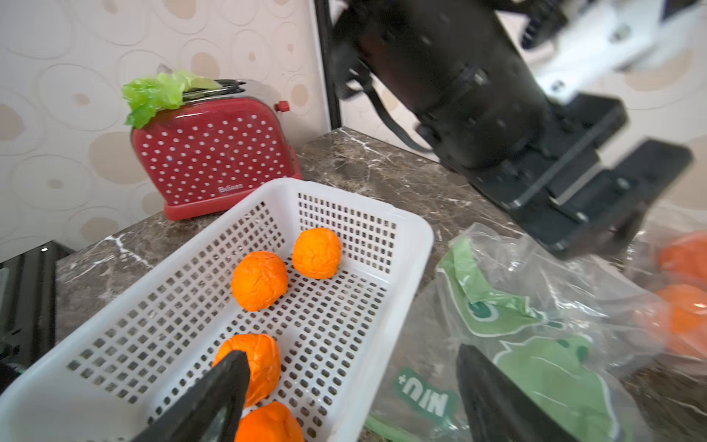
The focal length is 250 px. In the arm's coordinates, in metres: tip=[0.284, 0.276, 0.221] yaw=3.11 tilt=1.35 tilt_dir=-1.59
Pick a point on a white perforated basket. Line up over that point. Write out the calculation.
White perforated basket: at (416, 244)
Where the gripper would land: below the image
Gap right in the image ~ 0.068 m
Gap up in the image ~ 0.172 m
Image right, in the arm's axes = (cos(yaw), sin(yaw)) = (cos(3.11), sin(3.11)) = (-1.000, 0.032)
Image up, in the arm's axes = (-sin(yaw), cos(yaw)) = (-0.032, -1.000)
Move = gap right * image right + gap up * image up = 0.068 * (-1.000, 0.032) + 0.172 * (-0.032, -1.000) = (-0.074, -0.170) m
Target = tip + move = (0.284, 0.276) + (-0.074, -0.170) = (0.210, 0.106) m
Distance to move = sqrt((-0.074)**2 + (-0.170)**2) = 0.185 m
Lined up before moving (within 0.02 m)? 0.185 >= 0.02, so no
